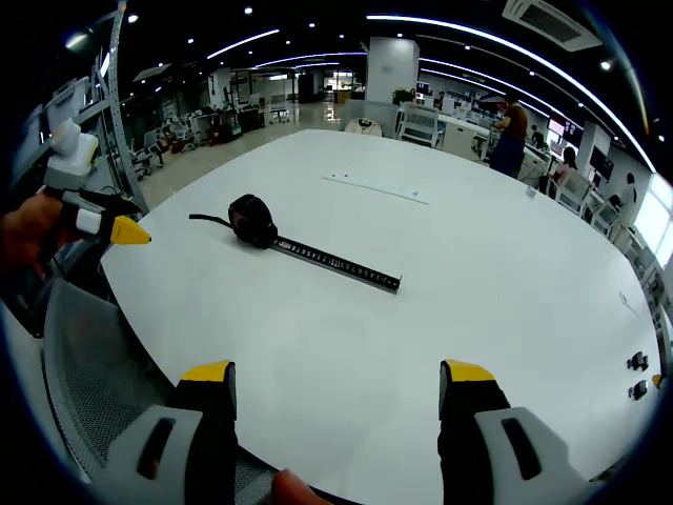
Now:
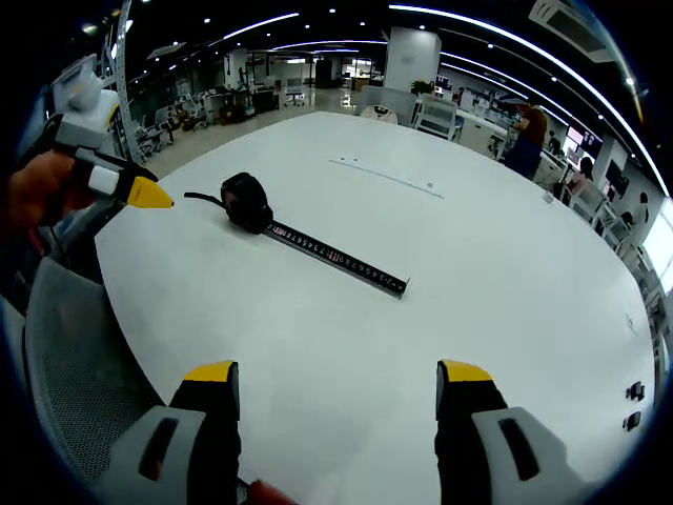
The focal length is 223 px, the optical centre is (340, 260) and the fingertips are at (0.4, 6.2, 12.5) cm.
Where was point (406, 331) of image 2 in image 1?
[403, 326]
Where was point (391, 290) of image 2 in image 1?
[387, 287]
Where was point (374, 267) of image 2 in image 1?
[371, 269]
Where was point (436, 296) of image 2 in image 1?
[429, 293]
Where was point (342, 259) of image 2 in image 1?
[342, 265]
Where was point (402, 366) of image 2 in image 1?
[401, 360]
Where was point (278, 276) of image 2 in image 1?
[285, 284]
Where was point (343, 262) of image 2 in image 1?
[343, 267]
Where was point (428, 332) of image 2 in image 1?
[424, 327]
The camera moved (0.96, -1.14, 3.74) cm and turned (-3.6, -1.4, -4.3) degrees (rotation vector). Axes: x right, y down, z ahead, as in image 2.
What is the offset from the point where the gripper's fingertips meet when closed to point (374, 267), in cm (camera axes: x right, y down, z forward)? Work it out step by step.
In image 1: (371, 269)
Lens distortion: small
With the camera's turn undone = (371, 269) rotated by (3.6, 1.4, 4.3) degrees = (376, 258)
Disparity in y = 258 - 267 = -9 px, too small to triangulate
Estimated depth ≈ 30.5 cm
Right of the camera ≈ 4.8 cm
Down from the camera ≈ 1.0 cm
Offset = (right, down, depth) - fingertips = (4.8, 1.0, 30.5) - (0.4, 6.2, 12.5) = (4.4, -5.2, 18.0) cm
Between the fingers? no
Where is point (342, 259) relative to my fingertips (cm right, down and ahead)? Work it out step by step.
In image 1: (342, 265)
Lens distortion: small
With the camera's turn undone = (342, 265) rotated by (3.6, 1.4, 4.3) degrees = (348, 251)
Disparity in y = 251 - 259 = -8 px, too small to triangulate
Estimated depth ≈ 31.2 cm
Right of the camera = (x - centre x) * depth / focal length = (342 - 340) * 31.2 / 223 = 0.3 cm
Down from the camera = (y - centre y) * depth / focal length = (259 - 260) * 31.2 / 223 = -0.1 cm
Offset = (right, down, depth) - fingertips = (0.3, -0.1, 31.2) - (0.4, 6.2, 12.5) = (-0.1, -6.3, 18.7) cm
Between the fingers? no
